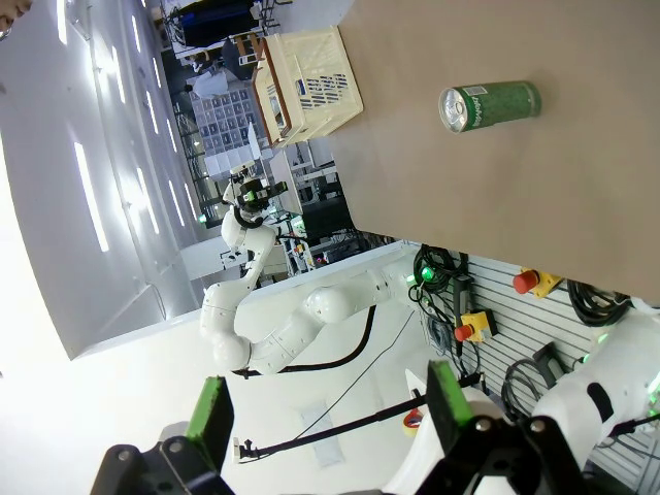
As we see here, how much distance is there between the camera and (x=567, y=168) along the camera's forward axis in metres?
0.41

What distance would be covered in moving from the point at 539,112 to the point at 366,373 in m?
1.39

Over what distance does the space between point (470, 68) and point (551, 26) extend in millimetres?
184

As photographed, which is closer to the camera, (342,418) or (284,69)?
(284,69)

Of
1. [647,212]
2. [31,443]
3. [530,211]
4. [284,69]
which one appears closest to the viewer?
[647,212]

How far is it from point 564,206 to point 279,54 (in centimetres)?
71.9

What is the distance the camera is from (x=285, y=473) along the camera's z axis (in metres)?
1.54

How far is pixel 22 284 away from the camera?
159.5 centimetres

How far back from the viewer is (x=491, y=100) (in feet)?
1.23

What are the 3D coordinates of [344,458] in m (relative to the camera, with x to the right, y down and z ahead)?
(0.095, 0.921, 1.574)

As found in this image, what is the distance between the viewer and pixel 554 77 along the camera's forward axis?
37.4cm

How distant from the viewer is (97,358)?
5.009ft

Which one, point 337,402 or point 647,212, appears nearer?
point 647,212

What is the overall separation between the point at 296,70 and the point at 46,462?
7.524 ft

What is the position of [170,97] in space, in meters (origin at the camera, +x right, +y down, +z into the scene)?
(-2.558, -2.693, 5.511)

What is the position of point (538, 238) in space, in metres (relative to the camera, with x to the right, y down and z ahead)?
(0.330, -0.032, 0.515)

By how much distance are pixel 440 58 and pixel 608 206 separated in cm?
38.0

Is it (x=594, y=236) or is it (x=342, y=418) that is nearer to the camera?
(x=594, y=236)

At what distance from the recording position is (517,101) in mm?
390

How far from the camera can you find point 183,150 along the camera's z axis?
18.070 feet

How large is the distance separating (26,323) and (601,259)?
2.39 meters

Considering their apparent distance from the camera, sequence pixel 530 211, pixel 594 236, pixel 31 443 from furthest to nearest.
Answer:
pixel 31 443 → pixel 530 211 → pixel 594 236

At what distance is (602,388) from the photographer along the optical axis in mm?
372
